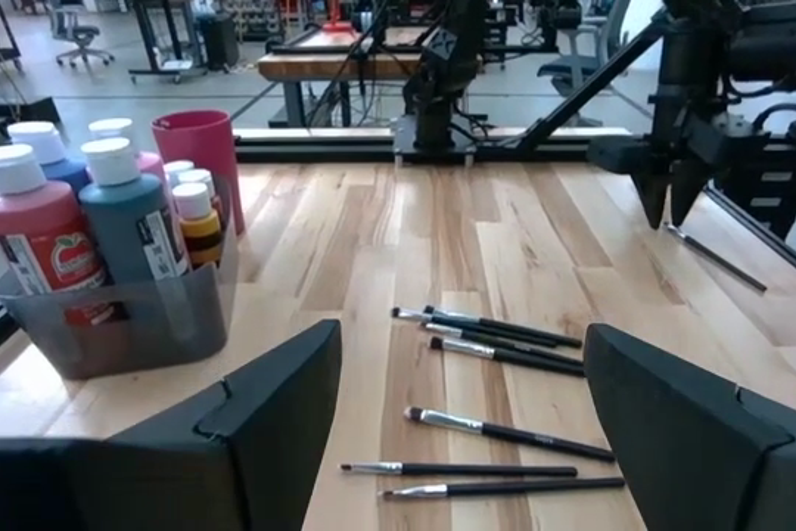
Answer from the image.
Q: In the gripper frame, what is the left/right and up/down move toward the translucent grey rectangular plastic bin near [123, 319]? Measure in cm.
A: The alignment correction needed for the translucent grey rectangular plastic bin near [123, 319] in the end effector's frame is 22.2 centimeters to the left and 9.1 centimeters down.
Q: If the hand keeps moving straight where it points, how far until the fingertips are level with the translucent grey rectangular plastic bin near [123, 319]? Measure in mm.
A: Roughly 205 millimeters.
